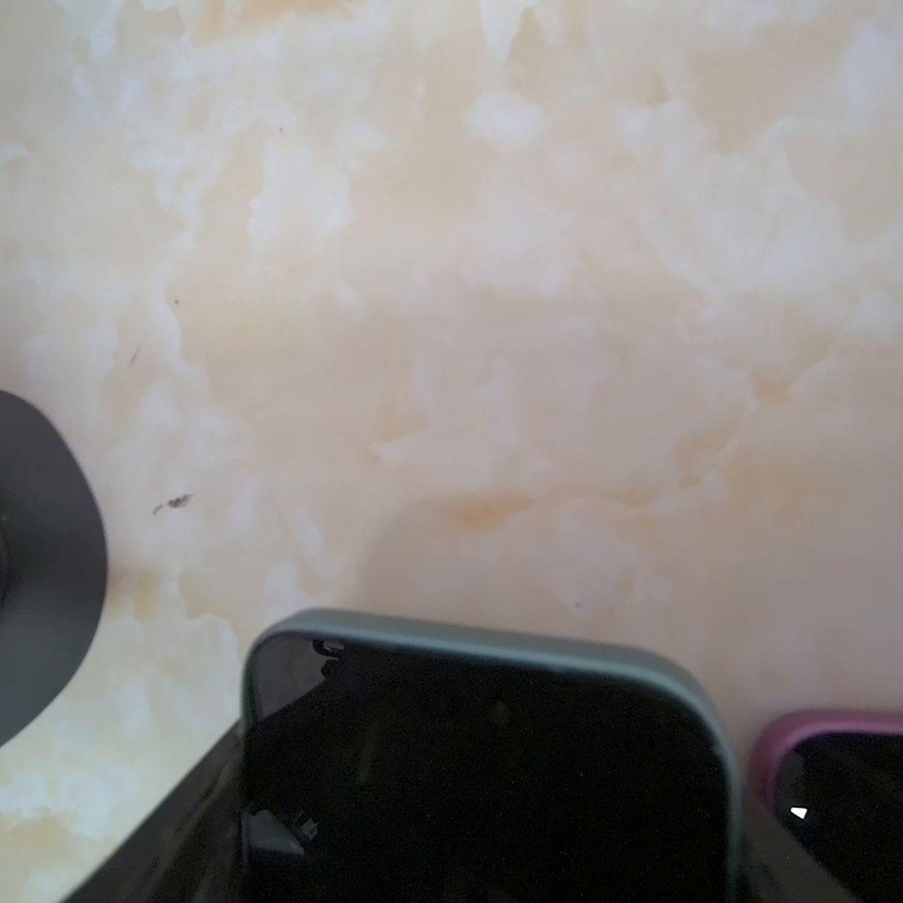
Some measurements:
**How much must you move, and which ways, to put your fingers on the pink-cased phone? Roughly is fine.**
Estimate: 62 mm right, 11 mm up and 4 mm back.

